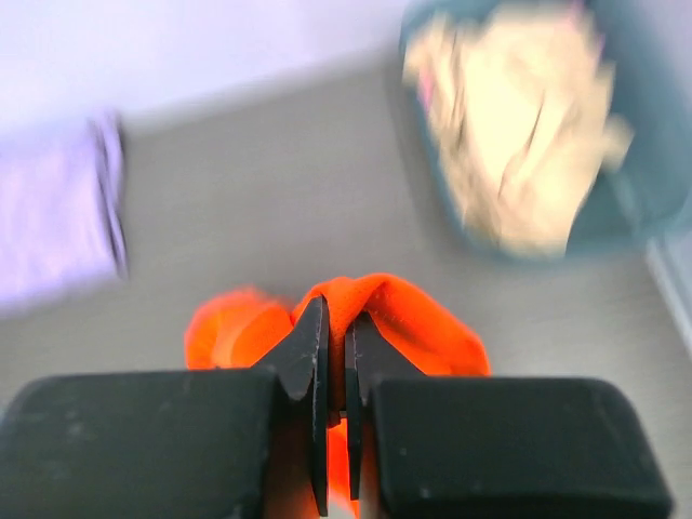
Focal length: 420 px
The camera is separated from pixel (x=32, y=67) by 49 centimetres.
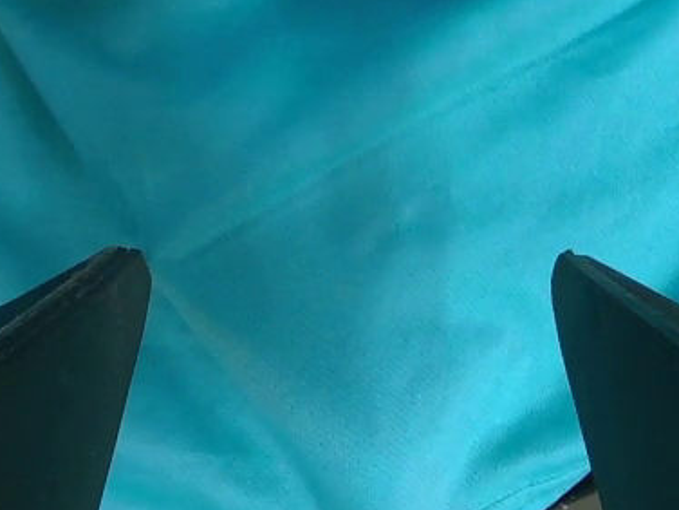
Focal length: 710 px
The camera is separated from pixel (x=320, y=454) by 20 centimetres.
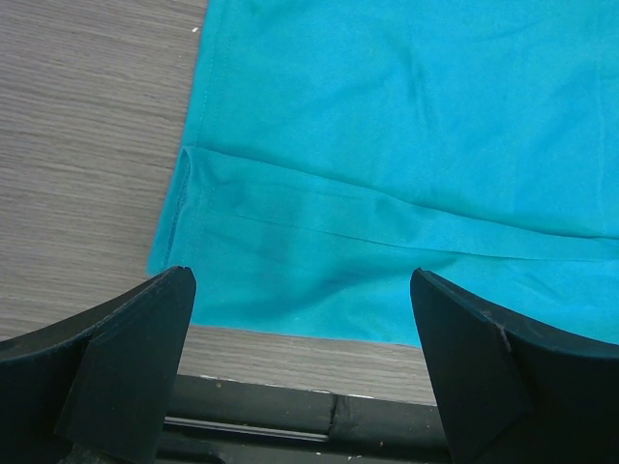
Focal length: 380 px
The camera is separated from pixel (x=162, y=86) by 23 centimetres.
